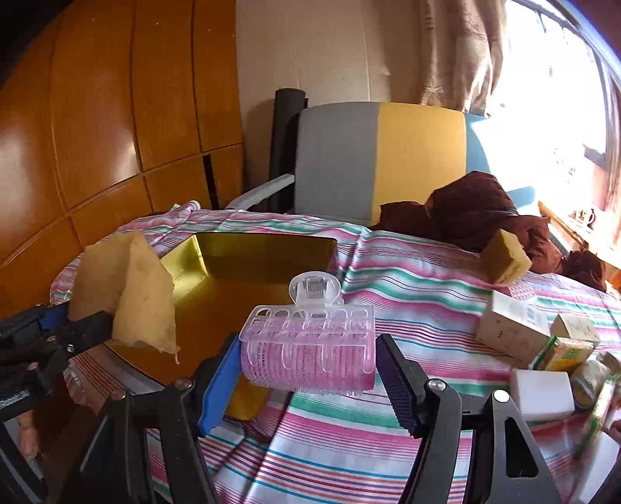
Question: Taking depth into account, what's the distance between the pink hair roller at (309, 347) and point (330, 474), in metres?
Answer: 0.132 metres

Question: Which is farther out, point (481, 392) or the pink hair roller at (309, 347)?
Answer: point (481, 392)

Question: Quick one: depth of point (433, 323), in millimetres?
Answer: 263 millimetres

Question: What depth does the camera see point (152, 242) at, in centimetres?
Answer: 50.9 centimetres

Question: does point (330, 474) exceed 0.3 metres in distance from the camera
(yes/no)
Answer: no

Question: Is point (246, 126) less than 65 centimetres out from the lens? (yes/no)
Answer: no

